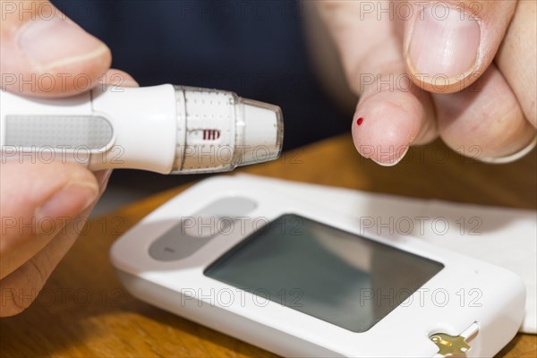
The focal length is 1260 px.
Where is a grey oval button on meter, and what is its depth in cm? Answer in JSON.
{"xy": [200, 228], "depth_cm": 26.1}
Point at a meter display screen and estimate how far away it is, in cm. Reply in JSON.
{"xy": [324, 271], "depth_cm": 24.1}
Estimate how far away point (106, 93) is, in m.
0.224
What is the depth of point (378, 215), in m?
0.271
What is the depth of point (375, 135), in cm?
24.0
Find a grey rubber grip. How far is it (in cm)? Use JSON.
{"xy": [58, 132], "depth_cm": 21.9}
